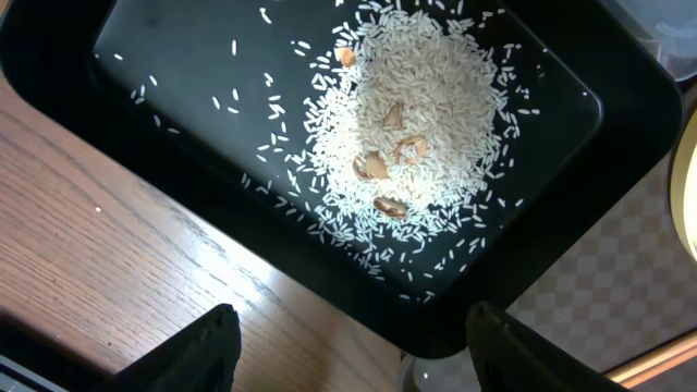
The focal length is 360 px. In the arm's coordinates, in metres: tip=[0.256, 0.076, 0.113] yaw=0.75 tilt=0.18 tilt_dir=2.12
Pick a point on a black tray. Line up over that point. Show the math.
Black tray: at (615, 125)
Spot straight below the gripper: (342, 197)
Gap right in the picture ≈ 0.151 m
Gap up in the picture ≈ 0.044 m
Picture right, in the arm's axes = (cos(yaw), sin(yaw)) = (cos(0.75), sin(0.75)) = (0.732, 0.682)
Picture up, in the arm's axes = (-sin(yaw), cos(yaw)) = (-0.682, 0.732)
Move = gap right × picture right + gap up × picture up = 0.151 × (0.732, 0.682) + 0.044 × (-0.682, 0.732) = (0.081, 0.135) m
Target = tip + move = (0.256, 0.076) + (0.081, 0.135) = (0.337, 0.211) m
Distance to move = √(0.081² + 0.135²) = 0.157 m
Lined up to begin with (within 0.02 m)? 0.157 ≥ 0.02, so no
